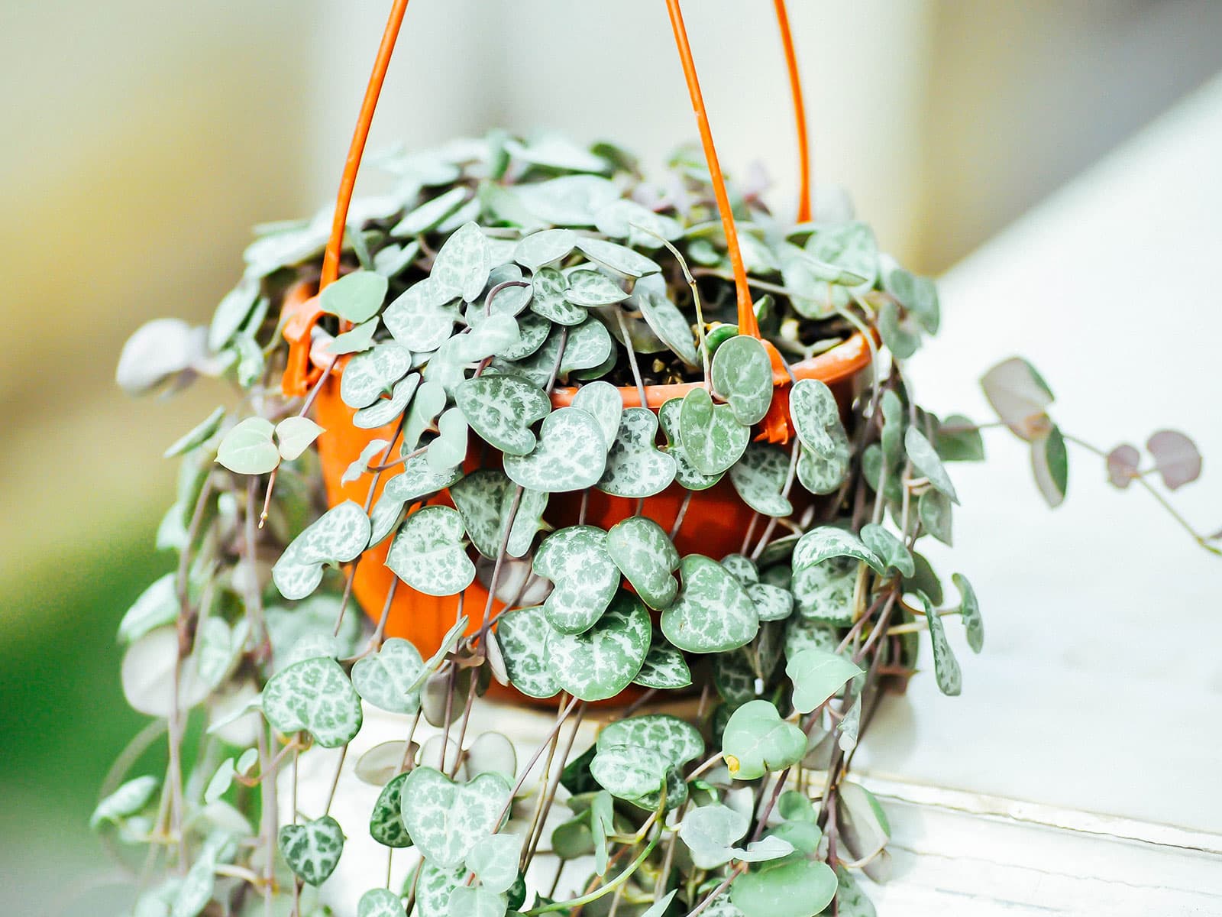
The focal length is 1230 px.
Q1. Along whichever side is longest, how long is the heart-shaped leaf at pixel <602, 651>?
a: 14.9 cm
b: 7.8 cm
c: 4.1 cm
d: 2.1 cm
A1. d: 2.1 cm

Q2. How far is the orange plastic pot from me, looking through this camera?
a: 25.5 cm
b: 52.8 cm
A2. a: 25.5 cm

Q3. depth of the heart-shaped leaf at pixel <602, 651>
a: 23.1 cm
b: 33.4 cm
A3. a: 23.1 cm

